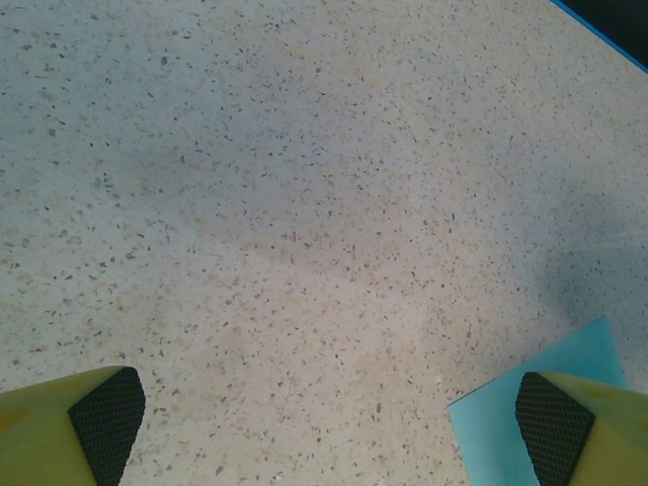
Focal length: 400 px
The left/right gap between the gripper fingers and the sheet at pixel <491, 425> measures 4.4 in to the right.
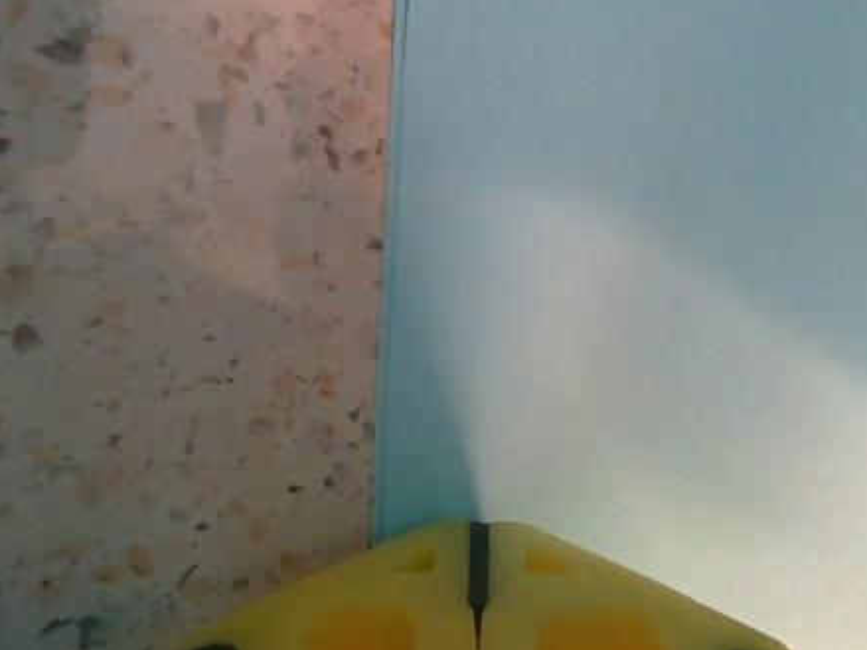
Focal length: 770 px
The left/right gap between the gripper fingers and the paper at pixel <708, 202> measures 1.1 in to the right.
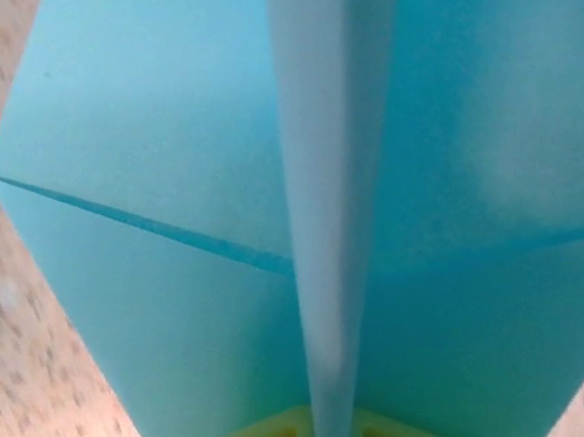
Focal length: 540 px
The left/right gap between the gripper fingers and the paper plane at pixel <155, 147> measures 1.0 in to the left.
